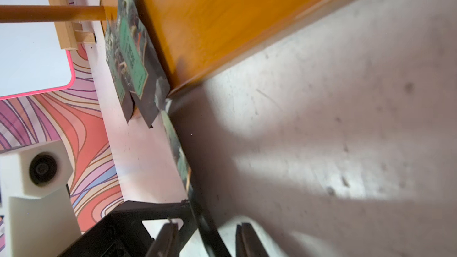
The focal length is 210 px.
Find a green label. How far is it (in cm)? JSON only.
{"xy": [129, 51], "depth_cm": 16.2}
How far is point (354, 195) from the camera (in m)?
0.06
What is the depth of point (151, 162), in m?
0.25
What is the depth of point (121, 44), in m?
0.18
